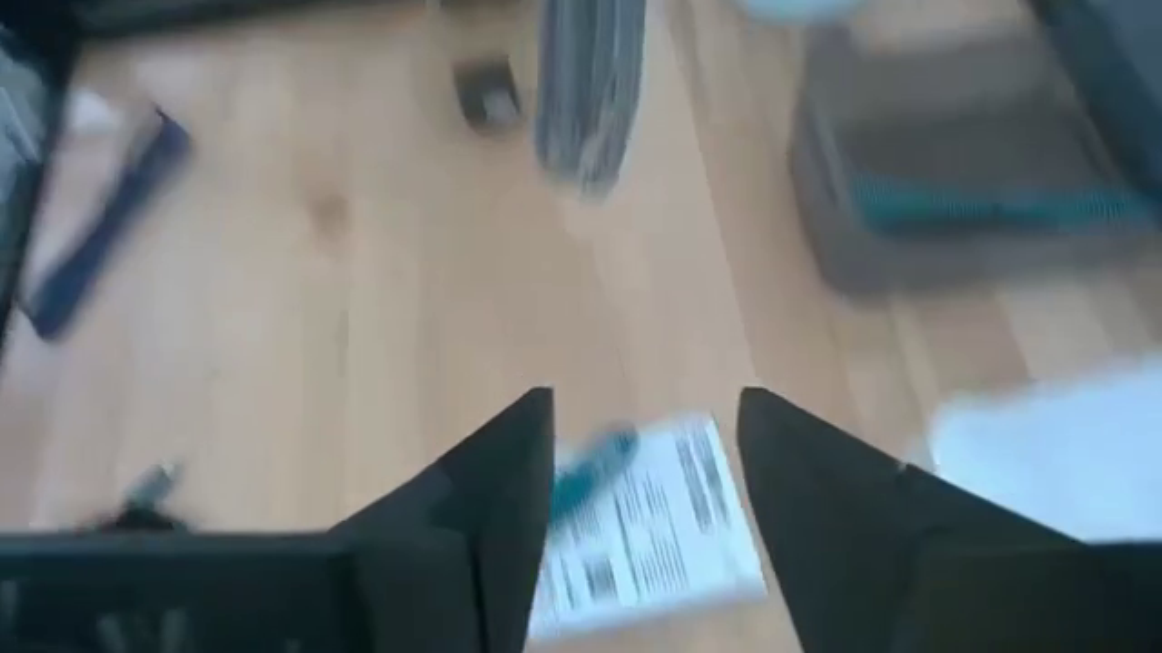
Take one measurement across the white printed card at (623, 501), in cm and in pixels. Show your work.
True size ≈ 8.8 cm
Edge pixels: (609, 432), (648, 616)
Size in pixels = √((648 - 609)² + (616 - 432)²) = 188 px
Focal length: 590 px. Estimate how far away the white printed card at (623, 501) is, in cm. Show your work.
Depth = focal length · true size / size in pixels = 590 · 8.8 / 188 = 27.6 cm
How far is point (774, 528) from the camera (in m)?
0.088
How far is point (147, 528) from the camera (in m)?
0.311
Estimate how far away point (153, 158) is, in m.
0.409
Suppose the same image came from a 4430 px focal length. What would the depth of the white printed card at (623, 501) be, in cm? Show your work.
Depth = focal length · true size / size in pixels = 4430 · 8.8 / 188 = 207.4 cm
